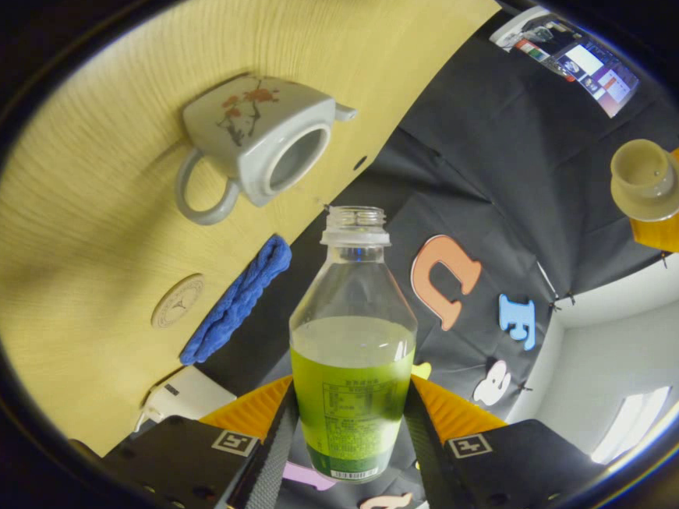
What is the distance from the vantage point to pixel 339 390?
91 mm

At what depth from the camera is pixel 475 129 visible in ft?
2.524

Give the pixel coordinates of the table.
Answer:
[89,217]

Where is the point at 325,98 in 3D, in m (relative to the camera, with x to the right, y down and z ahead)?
(-0.010, -0.105, 0.121)

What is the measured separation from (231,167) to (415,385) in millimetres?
162

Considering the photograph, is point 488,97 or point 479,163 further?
point 479,163

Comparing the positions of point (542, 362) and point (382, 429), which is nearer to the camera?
point (382, 429)

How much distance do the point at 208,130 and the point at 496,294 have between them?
1170mm

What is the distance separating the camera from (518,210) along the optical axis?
0.972m

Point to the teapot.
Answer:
(257, 142)

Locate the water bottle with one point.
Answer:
(353, 356)

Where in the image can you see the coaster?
(176, 301)

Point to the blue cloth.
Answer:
(238, 298)

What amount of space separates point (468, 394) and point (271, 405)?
3.376 ft

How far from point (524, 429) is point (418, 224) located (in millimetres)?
882

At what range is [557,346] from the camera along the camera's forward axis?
1.743 metres

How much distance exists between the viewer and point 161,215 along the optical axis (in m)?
0.181

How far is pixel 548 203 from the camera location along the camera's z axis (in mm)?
837

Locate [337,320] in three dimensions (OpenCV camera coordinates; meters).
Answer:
(-0.001, 0.031, 0.101)

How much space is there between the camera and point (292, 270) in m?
0.693

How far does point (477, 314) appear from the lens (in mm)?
880

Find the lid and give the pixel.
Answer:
[647, 177]

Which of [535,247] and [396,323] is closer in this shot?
[396,323]
